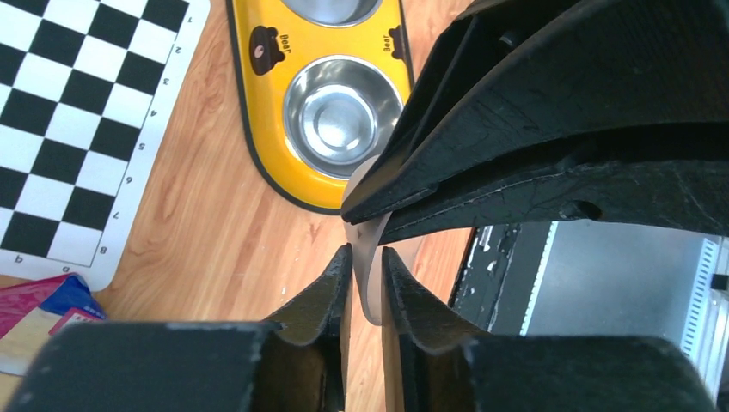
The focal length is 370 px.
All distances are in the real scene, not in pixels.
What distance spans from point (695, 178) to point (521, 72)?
34 millimetres

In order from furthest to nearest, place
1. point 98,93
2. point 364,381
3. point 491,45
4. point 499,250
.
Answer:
point 499,250 → point 364,381 → point 98,93 → point 491,45

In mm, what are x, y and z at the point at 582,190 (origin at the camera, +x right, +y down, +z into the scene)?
(46, -4, 81)

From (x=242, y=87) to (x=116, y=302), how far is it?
26.1 cm

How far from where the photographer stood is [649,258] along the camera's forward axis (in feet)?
2.056

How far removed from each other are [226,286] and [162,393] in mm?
409

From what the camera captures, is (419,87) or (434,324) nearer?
(434,324)

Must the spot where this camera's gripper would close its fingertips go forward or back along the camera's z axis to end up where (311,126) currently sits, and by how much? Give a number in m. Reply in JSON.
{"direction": "forward", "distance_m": 0.282}

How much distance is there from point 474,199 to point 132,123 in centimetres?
40.1

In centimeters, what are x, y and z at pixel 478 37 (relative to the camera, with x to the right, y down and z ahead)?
(3.1, -5.0, 10.7)

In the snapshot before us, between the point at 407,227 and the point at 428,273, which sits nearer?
the point at 407,227

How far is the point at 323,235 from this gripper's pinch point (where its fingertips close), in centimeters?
30.1

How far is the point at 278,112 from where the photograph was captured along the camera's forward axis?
389mm

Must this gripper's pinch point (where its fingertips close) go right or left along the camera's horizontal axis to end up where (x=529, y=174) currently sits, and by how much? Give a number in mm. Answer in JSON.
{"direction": "right", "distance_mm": 38}

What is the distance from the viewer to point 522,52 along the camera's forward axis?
0.063 m

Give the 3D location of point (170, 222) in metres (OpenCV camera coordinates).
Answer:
(-0.212, 0.014, 0.391)

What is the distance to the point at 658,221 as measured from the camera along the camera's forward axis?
7.6cm

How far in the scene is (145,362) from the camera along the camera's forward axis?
32 mm

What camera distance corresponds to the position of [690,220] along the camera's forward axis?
0.230 ft

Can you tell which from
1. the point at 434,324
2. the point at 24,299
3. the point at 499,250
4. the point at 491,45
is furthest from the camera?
the point at 499,250

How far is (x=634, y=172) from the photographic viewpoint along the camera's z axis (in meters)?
0.069

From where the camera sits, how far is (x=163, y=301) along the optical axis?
0.386 m

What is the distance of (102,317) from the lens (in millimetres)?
340

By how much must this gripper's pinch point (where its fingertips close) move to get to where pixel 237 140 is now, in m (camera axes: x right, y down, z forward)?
(-0.148, -0.095, 0.266)

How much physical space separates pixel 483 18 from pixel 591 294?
60.4 centimetres

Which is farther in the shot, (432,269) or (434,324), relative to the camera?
(432,269)

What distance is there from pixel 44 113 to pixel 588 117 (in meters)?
0.465
